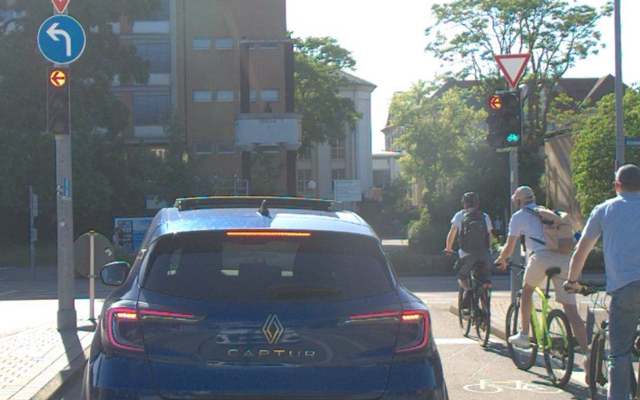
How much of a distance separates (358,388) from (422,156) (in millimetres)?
73119

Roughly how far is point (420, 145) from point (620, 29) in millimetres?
50902

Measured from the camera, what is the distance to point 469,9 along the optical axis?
72.2 meters

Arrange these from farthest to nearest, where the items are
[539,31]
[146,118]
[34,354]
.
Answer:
[146,118] > [539,31] > [34,354]

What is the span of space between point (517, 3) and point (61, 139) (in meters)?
29.7

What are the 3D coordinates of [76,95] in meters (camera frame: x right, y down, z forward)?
(-12.08, -4.91, 53.55)

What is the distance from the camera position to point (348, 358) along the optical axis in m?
4.91

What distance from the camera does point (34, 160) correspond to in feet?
168

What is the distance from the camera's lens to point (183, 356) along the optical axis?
4822mm

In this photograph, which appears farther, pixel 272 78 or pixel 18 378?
pixel 272 78

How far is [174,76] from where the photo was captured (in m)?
78.9

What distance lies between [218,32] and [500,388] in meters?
71.5

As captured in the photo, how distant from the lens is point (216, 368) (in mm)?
4828

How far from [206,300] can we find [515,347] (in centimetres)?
723

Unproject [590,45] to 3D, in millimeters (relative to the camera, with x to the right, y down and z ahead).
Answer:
(17213, -9412, 70769)

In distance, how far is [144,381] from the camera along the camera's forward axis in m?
4.82

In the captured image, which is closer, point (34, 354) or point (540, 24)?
point (34, 354)

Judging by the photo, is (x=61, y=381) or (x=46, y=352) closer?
(x=61, y=381)

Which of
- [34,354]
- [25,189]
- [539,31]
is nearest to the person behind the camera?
[34,354]

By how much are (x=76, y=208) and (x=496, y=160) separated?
2230 centimetres

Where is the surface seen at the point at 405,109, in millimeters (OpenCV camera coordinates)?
(6201, -6200, 79834)

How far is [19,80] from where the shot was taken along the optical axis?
167ft

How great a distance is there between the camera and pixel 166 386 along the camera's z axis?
479 cm
